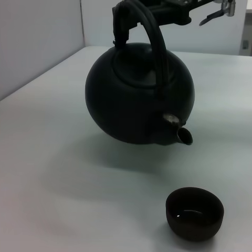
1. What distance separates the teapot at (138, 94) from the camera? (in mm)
The depth is 327 millimeters.
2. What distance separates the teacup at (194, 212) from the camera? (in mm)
The depth is 316 millimeters.
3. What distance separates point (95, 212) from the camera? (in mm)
The depth is 326 millimeters.
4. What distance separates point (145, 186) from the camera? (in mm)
The depth is 358 millimeters.
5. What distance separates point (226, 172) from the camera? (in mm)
The depth is 376 millimeters.
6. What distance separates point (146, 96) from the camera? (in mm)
The depth is 325 millimeters.
